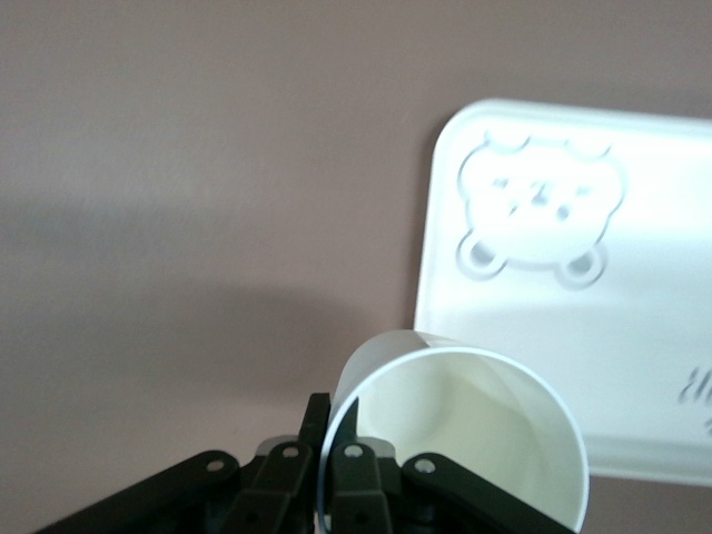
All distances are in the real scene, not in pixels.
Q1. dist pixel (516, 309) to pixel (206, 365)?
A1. They're about 8.0 in apart.

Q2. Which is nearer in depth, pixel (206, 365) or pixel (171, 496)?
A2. Closer: pixel (171, 496)

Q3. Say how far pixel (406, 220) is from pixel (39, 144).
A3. Roughly 9.1 in.

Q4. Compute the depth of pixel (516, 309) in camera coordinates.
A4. It's roughly 10.7 in from the lens.

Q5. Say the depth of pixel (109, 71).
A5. 10.2 in.

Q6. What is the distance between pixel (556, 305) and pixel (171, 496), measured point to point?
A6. They're about 9.5 in apart.

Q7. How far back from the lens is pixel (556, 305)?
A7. About 10.7 in.

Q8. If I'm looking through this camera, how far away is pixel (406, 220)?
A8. 10.6 in from the camera.

